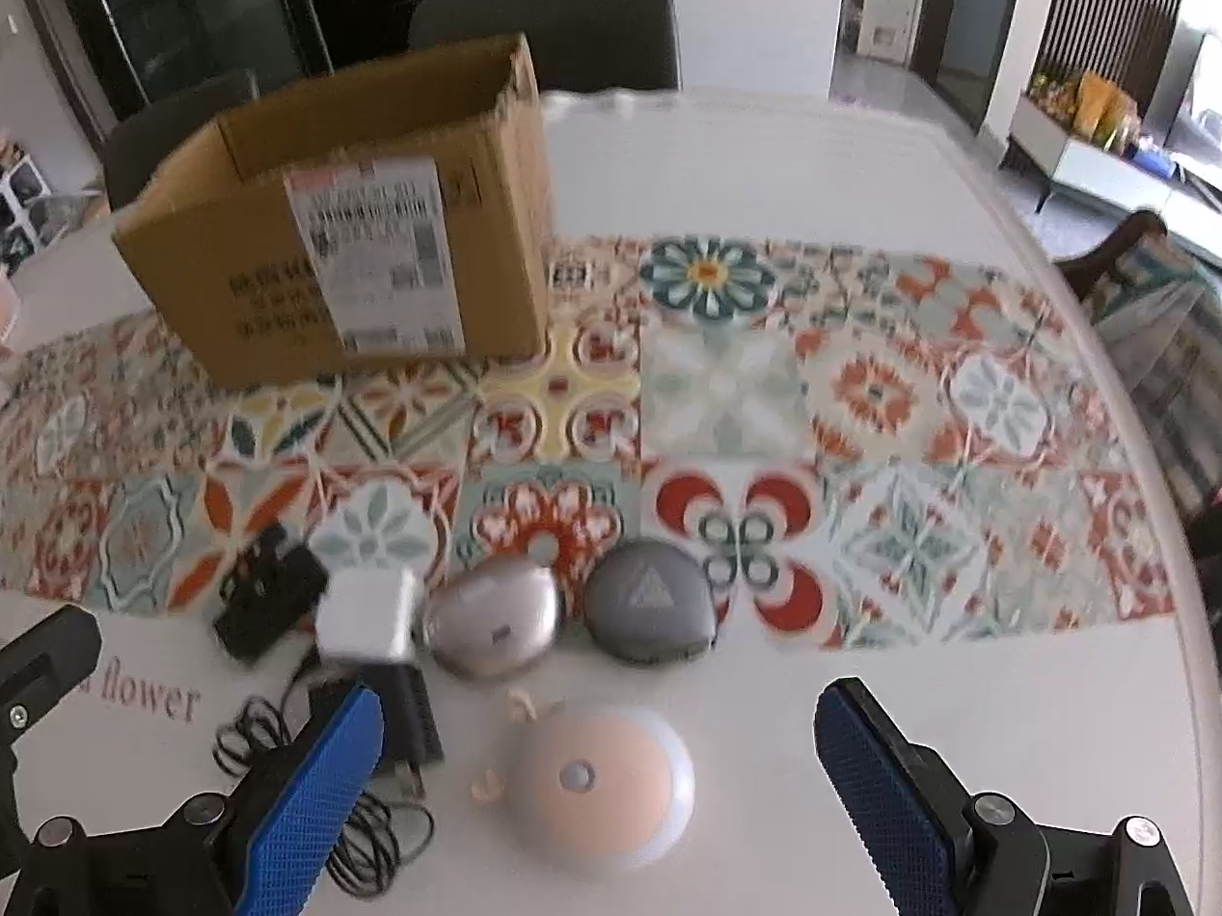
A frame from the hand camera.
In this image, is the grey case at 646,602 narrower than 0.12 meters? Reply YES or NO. YES
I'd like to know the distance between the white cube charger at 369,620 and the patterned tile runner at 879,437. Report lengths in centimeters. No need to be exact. 28 centimeters
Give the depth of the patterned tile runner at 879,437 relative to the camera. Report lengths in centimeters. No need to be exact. 30 centimeters
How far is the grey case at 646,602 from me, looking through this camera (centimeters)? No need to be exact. 24 centimeters
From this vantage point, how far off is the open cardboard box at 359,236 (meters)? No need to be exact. 0.25 meters
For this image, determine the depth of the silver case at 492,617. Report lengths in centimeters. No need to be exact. 24 centimeters
